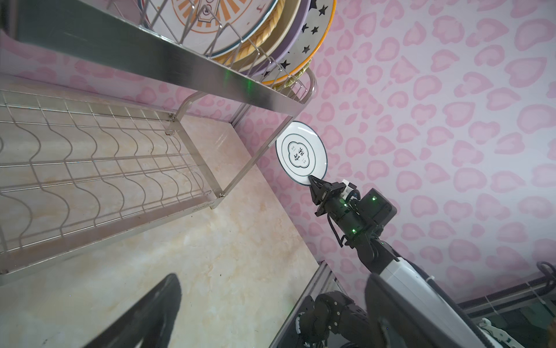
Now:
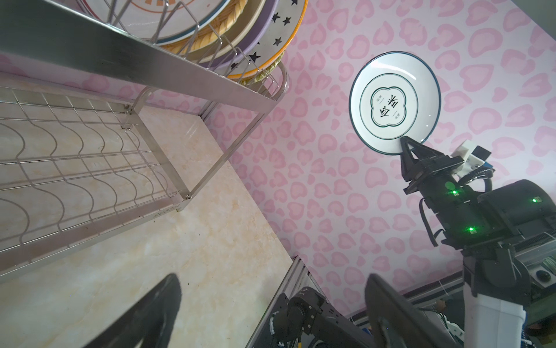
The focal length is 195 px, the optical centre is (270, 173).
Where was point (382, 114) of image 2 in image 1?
moved
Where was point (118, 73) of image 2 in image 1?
[182, 81]
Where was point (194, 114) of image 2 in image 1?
[225, 122]
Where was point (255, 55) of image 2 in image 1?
[286, 63]
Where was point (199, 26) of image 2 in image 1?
[242, 41]
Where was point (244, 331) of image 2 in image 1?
[271, 327]
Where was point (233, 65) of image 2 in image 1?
[265, 73]
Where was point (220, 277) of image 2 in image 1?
[249, 273]
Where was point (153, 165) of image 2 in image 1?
[191, 167]
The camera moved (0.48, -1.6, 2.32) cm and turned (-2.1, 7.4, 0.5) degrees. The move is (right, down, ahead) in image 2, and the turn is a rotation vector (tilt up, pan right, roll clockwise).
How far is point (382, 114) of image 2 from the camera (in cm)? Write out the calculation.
In image 1: it moved, so can't triangulate
Depth by eye ≈ 42.3 cm
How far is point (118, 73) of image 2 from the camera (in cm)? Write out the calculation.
In image 1: (182, 81)
Lens distortion: small, but non-square pixels can throw off triangulation
Depth by eye ≈ 12.9 cm
